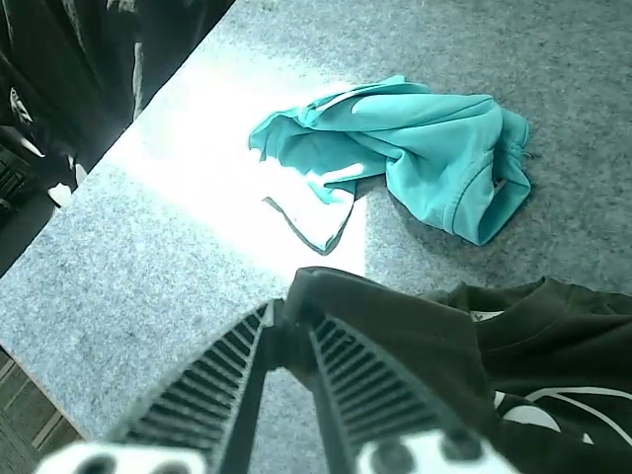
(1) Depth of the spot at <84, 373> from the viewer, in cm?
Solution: Somewhere near 35.8 cm.
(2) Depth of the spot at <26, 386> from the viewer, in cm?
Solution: Somewhere near 121.2 cm.
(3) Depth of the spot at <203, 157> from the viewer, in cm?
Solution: Somewhere near 42.0 cm.
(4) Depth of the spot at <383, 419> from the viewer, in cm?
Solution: Somewhere near 8.7 cm.
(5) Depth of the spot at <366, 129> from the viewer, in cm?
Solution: Somewhere near 33.8 cm.
